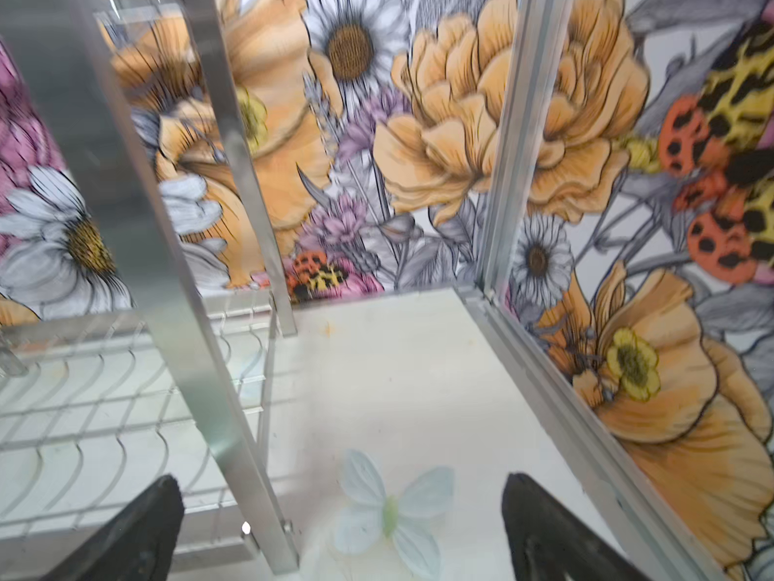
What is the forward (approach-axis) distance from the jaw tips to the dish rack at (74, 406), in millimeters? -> ~210 millimeters
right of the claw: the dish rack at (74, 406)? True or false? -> false
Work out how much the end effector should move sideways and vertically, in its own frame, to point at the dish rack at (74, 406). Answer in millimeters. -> 282 millimeters left, 161 millimeters down
